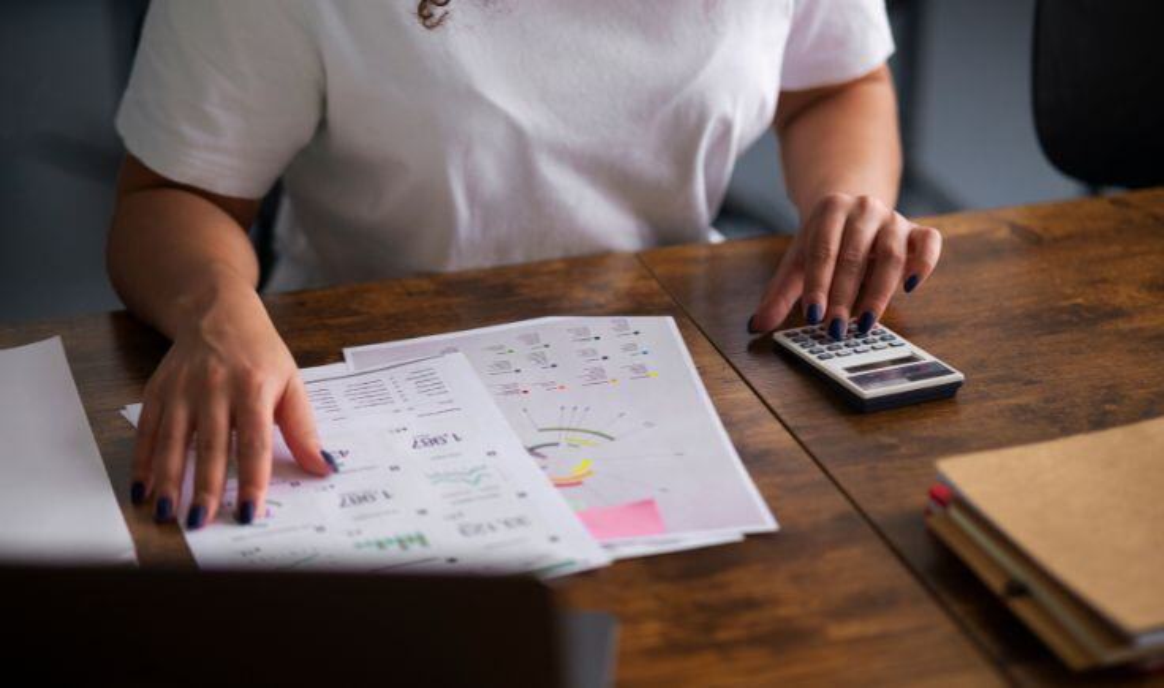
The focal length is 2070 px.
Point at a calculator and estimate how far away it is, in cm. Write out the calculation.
Pixel: (870, 366)
Edge pixels: (772, 339), (957, 389)
Size in the image = sqrt((957 - 772)^2 + (389 - 339)^2) = 192 px
Real size: about 11.9 cm
Distance = focal length * real size / size in the image = 2070 * 11.9 / 192 = 128.3 cm
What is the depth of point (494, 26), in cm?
148.0
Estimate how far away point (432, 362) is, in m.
1.332
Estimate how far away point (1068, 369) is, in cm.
129.5
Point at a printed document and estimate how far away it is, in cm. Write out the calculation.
Pixel: (402, 483)
Edge pixels: (184, 492), (549, 483)
Size in the image = sqrt((549 - 184)^2 + (492 - 483)^2) = 365 px
Real size: about 20.6 cm
Distance = focal length * real size / size in the image = 2070 * 20.6 / 365 = 116.8 cm
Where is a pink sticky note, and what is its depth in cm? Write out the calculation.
Pixel: (623, 521)
Edge pixels: (582, 522), (661, 517)
Size in the image = sqrt((661 - 582)^2 + (522 - 517)^2) = 79 px
Real size: about 4.3 cm
Distance = focal length * real size / size in the image = 2070 * 4.3 / 79 = 112.7 cm
